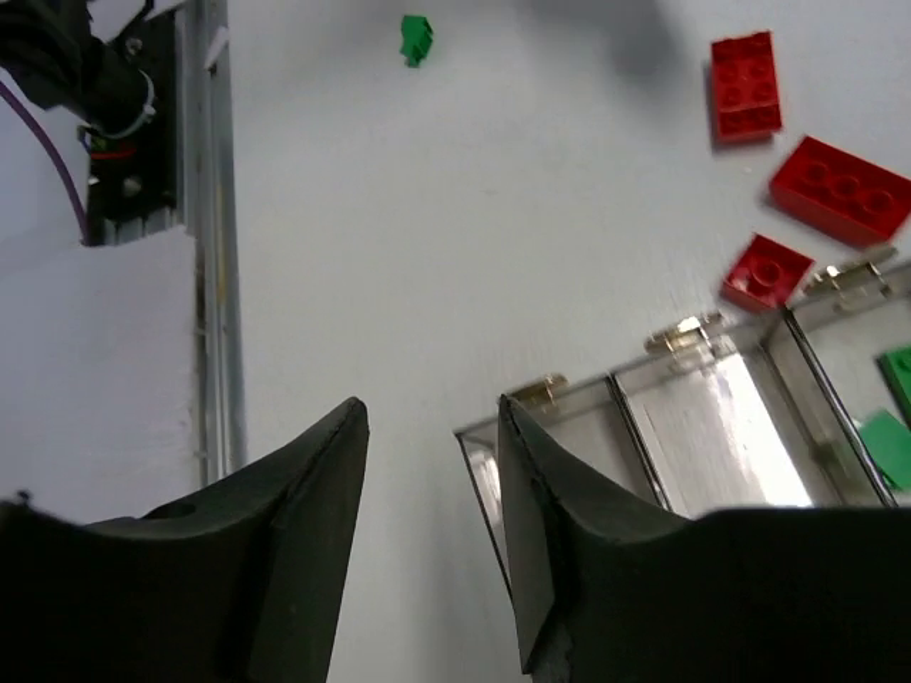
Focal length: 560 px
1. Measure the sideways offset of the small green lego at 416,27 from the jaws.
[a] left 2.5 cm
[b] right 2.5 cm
a
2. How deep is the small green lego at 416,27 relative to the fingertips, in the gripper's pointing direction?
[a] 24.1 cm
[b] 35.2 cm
b
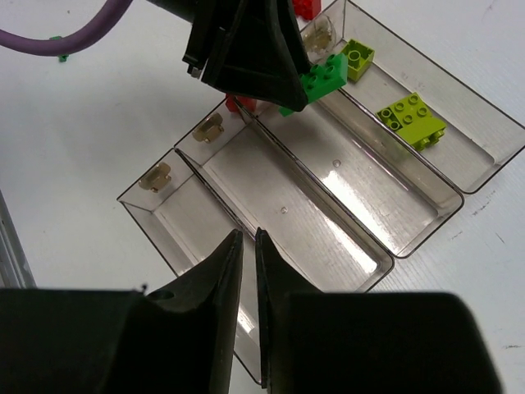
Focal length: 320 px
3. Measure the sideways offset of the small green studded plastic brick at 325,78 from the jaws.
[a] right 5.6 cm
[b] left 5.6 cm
a
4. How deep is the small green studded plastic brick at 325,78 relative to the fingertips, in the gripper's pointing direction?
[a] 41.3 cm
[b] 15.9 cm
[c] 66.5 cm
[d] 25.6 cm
b
